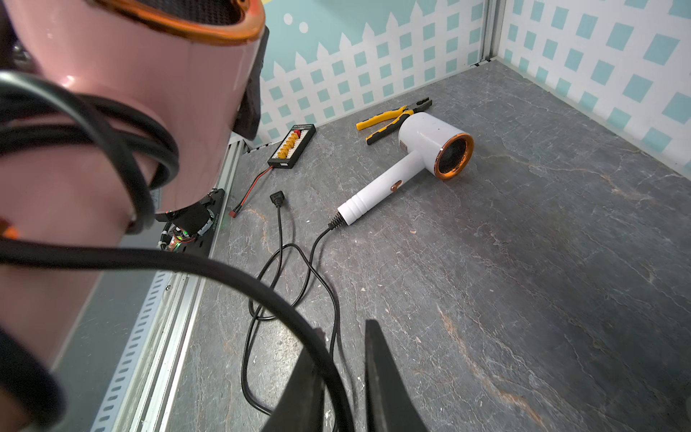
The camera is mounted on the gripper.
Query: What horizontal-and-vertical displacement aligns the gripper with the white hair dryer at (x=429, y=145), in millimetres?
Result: 138 mm to the right; 1 mm up
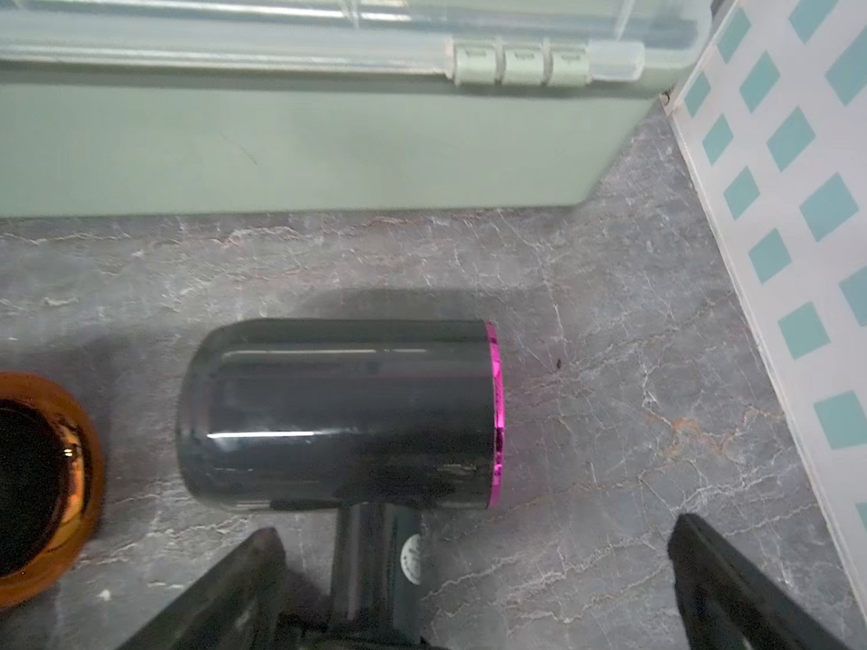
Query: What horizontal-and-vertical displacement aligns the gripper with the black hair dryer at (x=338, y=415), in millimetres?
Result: 48 mm to the left; 3 mm up
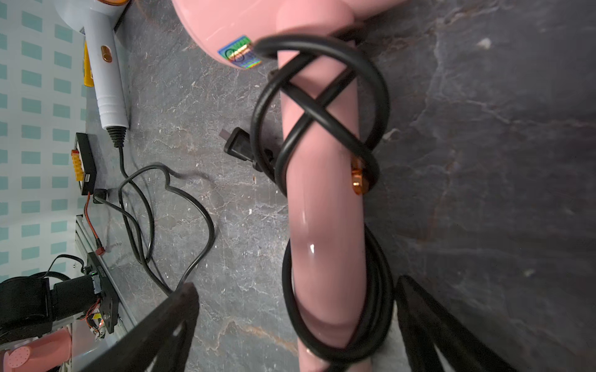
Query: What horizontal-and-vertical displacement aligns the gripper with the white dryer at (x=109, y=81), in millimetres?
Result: 280 mm to the left; 73 mm up
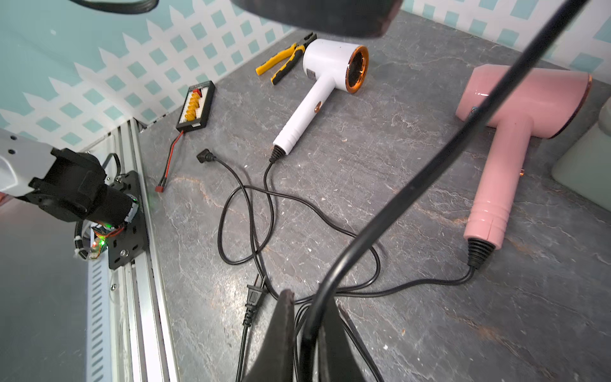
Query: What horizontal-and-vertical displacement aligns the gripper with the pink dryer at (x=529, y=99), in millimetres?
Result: 279 mm to the right; 59 mm up
